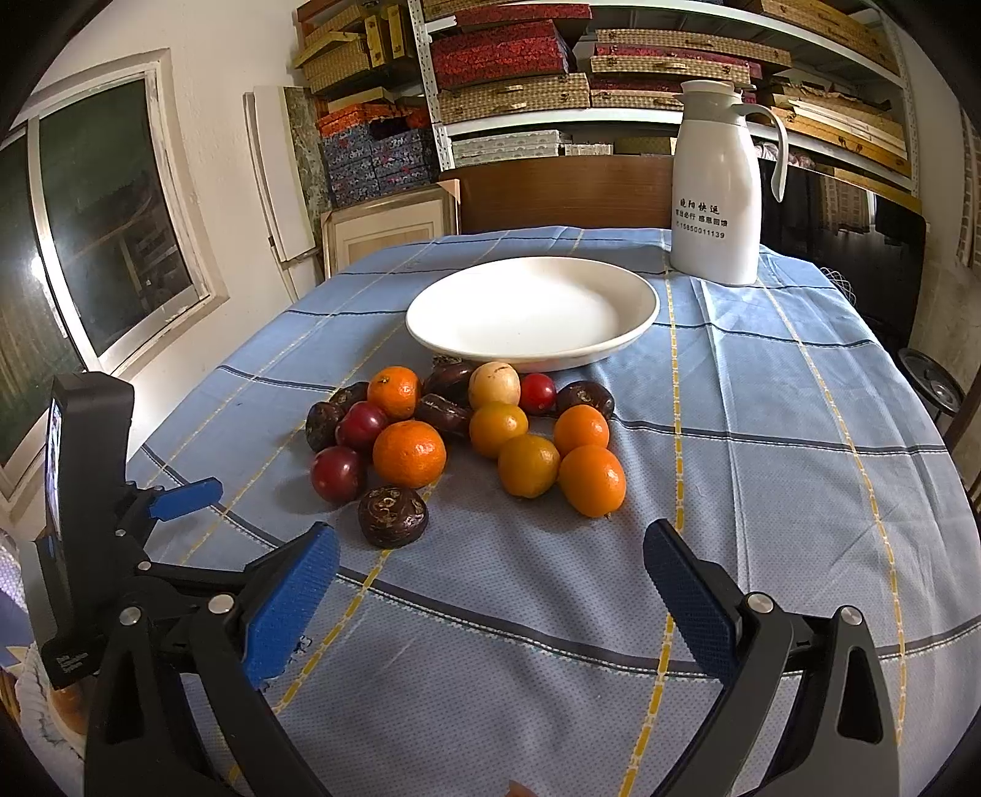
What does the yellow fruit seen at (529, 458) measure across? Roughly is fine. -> About 3 cm across.
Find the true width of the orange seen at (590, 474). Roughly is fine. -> roughly 3 cm
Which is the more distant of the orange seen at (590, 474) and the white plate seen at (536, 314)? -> The white plate sits farther back.
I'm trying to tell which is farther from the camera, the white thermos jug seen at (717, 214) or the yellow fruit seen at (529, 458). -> The more distant is the white thermos jug.
